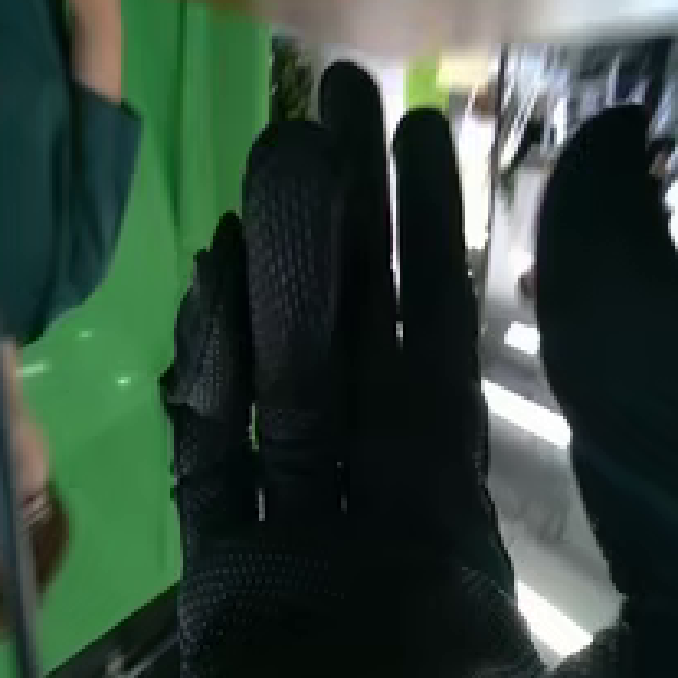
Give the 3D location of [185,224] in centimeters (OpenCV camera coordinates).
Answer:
(-54.0, -22.6, 128.4)

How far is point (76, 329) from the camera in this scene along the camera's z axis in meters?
1.093

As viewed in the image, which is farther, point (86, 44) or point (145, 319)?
point (145, 319)

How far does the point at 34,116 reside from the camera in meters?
0.574

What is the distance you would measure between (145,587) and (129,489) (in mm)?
246

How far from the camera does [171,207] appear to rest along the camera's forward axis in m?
1.251

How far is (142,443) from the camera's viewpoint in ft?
4.167

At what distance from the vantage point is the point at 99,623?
1.273m

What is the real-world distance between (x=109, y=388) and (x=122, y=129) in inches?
25.68

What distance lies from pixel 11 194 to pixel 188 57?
2.478 feet

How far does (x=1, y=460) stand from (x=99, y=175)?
488 millimetres

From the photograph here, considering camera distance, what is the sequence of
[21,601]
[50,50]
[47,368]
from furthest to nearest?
1. [47,368]
2. [50,50]
3. [21,601]

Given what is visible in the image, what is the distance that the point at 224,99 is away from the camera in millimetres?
1302

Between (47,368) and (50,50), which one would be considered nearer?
(50,50)

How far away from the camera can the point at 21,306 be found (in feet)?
2.087

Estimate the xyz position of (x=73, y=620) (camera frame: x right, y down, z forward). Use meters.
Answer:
(-0.875, 0.523, 1.207)

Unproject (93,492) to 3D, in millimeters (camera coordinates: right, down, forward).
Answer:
(-798, 281, 1187)

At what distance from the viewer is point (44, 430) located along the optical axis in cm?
106.9

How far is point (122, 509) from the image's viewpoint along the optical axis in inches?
49.59

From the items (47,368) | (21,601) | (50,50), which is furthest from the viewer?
(47,368)

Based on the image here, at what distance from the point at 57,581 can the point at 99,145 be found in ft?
2.983

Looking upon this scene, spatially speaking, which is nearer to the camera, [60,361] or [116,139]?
[116,139]

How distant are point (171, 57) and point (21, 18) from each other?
693 mm
